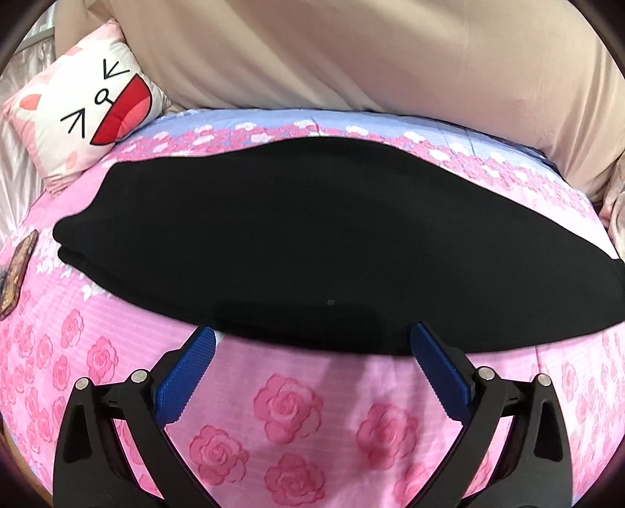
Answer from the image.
camera range to the black pants located at 297,242 = 173 mm
distance camera to the bed located at 289,410 = 109 mm
depth at point 336,151 = 235 mm
point 307,396 depth estimate = 115 mm
point 387,375 depth estimate = 122 mm
camera-to-point 422,391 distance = 113 mm
range to point 235,106 = 440 mm
